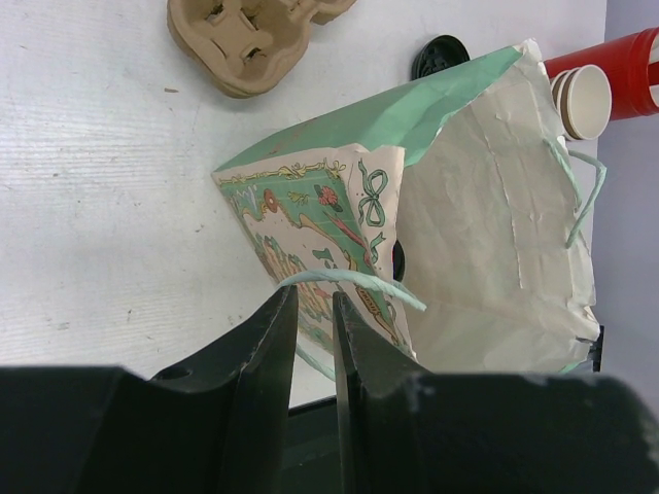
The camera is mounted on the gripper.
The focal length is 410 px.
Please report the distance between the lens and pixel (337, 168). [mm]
About 203 mm.
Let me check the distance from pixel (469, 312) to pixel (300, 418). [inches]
That's roughly 9.5 in.
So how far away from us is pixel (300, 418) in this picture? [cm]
Depth: 47.5 cm.
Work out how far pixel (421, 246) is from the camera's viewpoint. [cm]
About 39.6 cm from the camera.
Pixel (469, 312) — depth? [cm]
The camera is 36.6 cm from pixel (469, 312).
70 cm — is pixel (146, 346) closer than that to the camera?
Yes.
